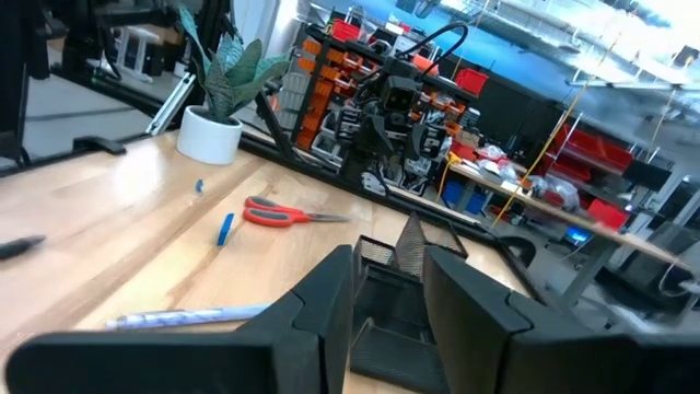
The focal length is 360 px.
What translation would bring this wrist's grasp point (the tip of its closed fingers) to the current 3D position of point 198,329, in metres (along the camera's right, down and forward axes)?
(-0.134, 0.087, 0.172)

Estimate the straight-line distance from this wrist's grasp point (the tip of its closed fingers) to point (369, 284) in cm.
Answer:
29.6

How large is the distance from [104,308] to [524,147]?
489.9 cm

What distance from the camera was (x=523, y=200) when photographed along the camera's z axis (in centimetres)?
225.8

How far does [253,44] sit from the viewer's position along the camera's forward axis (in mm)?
519

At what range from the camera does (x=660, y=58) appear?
4097 mm

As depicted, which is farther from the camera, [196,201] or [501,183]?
[501,183]

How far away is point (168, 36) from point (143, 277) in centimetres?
529.2

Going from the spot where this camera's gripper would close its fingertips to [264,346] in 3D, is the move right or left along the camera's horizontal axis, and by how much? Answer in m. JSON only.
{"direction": "left", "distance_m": 0.019}

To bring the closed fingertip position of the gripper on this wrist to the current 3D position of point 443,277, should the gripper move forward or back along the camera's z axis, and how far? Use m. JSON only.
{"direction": "back", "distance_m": 0.025}

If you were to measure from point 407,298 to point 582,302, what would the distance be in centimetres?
315.6

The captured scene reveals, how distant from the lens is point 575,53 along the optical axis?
14.144ft

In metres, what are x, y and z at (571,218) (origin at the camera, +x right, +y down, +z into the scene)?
(1.452, 0.132, 2.312)

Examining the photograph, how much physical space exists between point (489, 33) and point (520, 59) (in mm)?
516

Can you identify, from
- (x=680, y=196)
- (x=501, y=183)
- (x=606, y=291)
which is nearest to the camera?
(x=501, y=183)

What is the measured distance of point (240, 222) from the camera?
18.20 inches

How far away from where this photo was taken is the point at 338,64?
7.922ft

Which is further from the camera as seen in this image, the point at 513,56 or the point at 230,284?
the point at 513,56

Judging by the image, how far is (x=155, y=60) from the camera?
4463 mm

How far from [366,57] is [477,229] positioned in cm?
172.8

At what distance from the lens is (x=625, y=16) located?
398.4cm

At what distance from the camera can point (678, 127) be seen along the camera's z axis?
4234 millimetres

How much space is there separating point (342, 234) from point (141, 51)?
4685 millimetres

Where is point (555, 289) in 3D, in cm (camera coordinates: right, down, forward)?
(179.9, 80.6, 309.4)

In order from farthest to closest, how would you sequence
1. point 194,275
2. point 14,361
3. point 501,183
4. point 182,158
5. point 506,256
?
point 501,183
point 506,256
point 182,158
point 194,275
point 14,361

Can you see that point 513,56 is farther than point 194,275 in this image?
Yes

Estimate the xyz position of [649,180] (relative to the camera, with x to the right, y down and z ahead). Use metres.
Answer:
(3.263, -0.202, 3.821)
